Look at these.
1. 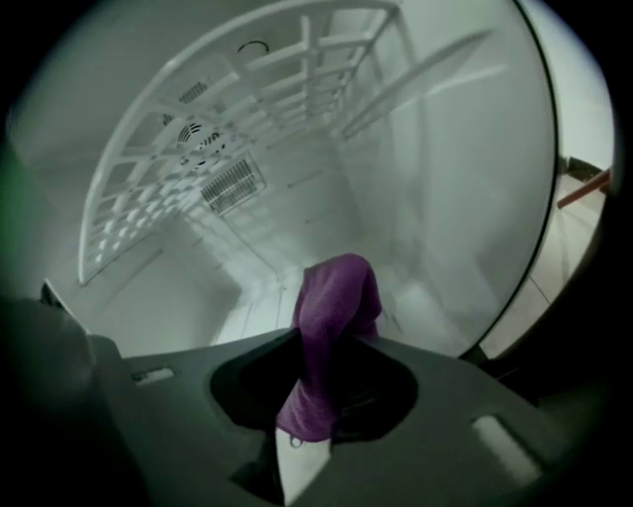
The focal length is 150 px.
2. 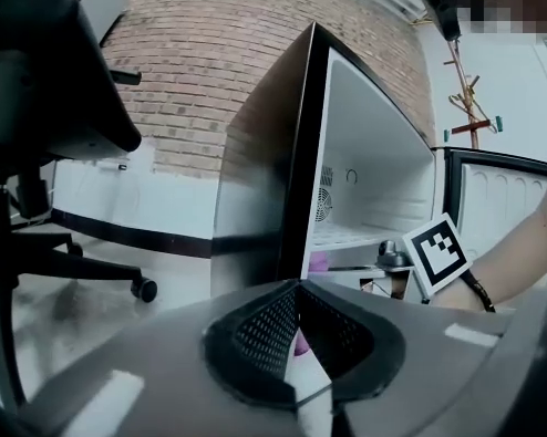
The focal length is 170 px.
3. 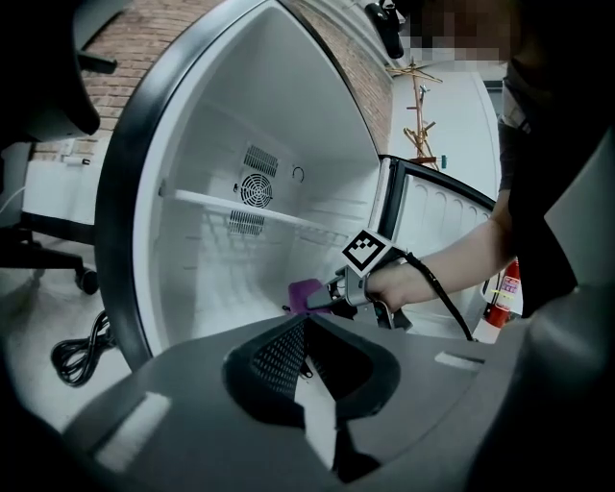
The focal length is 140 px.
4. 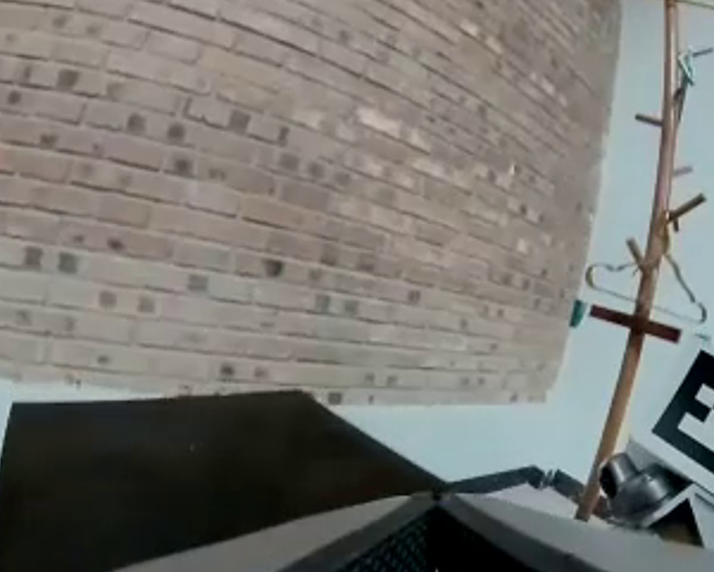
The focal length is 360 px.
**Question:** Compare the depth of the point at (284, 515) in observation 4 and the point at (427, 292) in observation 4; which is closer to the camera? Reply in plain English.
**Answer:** Closer: the point at (284, 515) in observation 4

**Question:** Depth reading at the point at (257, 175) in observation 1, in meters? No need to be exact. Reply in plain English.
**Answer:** Somewhere near 0.18 meters.

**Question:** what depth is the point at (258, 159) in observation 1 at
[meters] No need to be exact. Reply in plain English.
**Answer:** I'd say 0.17 meters.

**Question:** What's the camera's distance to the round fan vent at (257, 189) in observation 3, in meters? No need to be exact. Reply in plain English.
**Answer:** Roughly 0.32 meters from the viewpoint.

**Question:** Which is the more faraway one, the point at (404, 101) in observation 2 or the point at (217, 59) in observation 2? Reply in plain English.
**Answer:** the point at (404, 101) in observation 2

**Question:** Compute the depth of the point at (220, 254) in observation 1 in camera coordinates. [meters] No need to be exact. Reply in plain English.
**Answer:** 0.24 meters, roughly.

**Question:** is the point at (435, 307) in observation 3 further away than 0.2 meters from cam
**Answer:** yes

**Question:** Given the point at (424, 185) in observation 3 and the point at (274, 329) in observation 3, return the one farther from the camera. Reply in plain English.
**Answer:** I'd go with the point at (424, 185) in observation 3.

